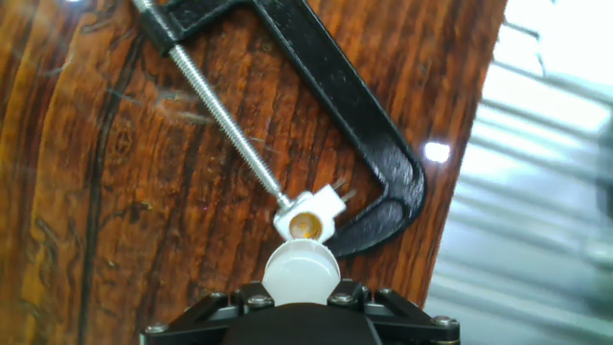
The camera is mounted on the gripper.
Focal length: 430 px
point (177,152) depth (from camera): 406 mm
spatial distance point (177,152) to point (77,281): 153 mm
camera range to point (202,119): 405 mm
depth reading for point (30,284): 406 mm
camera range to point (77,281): 408 mm
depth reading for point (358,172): 416 mm
